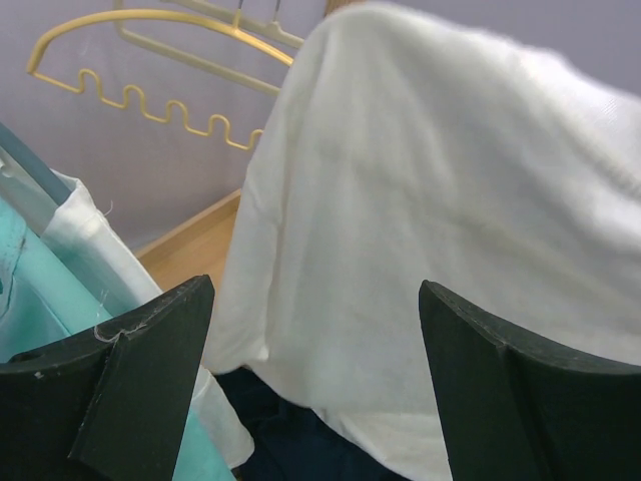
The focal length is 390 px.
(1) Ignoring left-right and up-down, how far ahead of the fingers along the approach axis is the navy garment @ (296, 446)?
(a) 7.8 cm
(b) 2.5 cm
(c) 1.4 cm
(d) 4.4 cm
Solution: c
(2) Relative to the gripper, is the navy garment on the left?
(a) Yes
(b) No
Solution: a
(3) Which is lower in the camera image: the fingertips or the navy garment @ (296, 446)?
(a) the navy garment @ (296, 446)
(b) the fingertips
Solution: a
